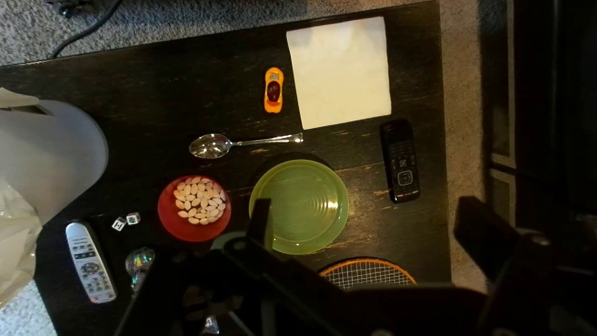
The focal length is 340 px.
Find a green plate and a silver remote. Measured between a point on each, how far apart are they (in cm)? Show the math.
Green plate: at (301, 207), depth ≈ 65.1 cm
Silver remote: at (91, 263), depth ≈ 62.0 cm
Difference in the image plane ≈ 39.2 cm
Depth difference = 65.1 − 62.0 = 3.1 cm
Distance = √(difference in the image plane² + depth difference²) = √(39.2² + 3.1²) = 39.3 cm
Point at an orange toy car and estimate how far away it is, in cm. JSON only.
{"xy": [274, 91], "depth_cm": 57.2}
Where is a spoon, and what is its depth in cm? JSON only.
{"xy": [212, 145], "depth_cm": 57.9}
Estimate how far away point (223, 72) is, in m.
0.570
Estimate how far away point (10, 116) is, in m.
0.372
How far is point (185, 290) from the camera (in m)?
0.093
